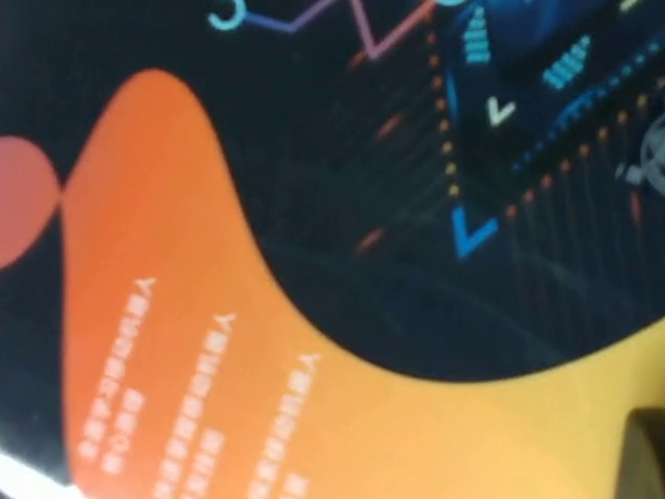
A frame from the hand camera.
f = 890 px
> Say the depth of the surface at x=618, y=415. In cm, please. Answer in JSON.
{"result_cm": 13.3}
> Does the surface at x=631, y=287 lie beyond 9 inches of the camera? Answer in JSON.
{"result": false}
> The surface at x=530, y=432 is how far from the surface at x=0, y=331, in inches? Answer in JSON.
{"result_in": 3.9}
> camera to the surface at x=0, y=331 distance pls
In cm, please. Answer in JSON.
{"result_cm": 17.1}
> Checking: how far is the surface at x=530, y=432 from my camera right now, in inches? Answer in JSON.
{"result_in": 5.4}
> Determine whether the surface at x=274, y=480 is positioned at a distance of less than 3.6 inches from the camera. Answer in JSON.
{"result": false}
